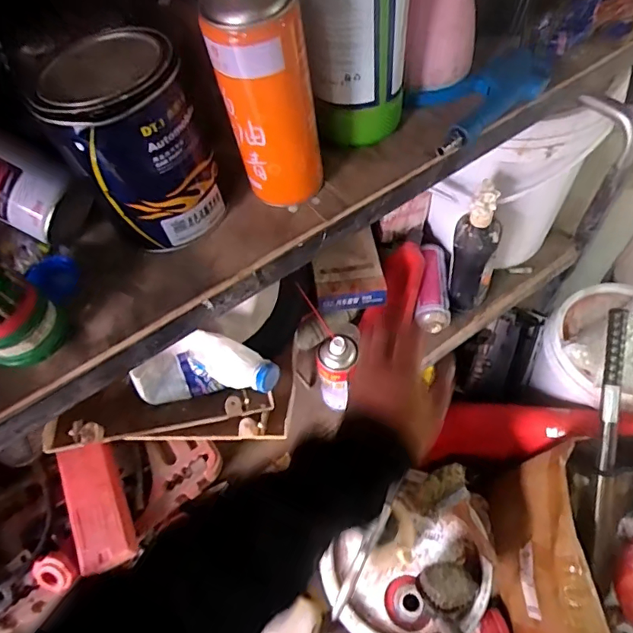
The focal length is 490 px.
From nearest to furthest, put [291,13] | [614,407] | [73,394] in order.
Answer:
[291,13] → [73,394] → [614,407]

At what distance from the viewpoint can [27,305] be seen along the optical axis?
33.5 centimetres

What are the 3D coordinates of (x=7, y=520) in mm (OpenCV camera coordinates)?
(-454, 301, 717)

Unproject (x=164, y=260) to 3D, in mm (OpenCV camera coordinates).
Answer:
(-128, -47, 411)

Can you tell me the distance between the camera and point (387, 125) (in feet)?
1.48

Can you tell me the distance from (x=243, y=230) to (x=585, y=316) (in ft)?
3.17

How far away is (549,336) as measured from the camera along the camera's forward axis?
1.08 metres

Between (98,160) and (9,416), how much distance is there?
193 mm

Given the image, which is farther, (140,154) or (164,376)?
(164,376)

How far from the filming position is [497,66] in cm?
48.8

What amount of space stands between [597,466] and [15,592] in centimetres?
92.4

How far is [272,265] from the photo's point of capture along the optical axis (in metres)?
0.41

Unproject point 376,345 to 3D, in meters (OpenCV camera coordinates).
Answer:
(0.056, 0.027, 0.455)

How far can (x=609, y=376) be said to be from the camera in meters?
0.84

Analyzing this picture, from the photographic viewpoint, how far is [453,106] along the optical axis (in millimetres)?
479

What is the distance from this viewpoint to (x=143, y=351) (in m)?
0.39

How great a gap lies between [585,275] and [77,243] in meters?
1.37

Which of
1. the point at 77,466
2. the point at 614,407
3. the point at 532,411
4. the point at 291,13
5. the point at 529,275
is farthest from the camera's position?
the point at 532,411

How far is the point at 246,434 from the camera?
671 millimetres

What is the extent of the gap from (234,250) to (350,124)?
155 millimetres

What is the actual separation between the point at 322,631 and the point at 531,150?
3.469 feet

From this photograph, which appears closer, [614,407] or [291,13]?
[291,13]

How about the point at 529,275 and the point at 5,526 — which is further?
the point at 529,275
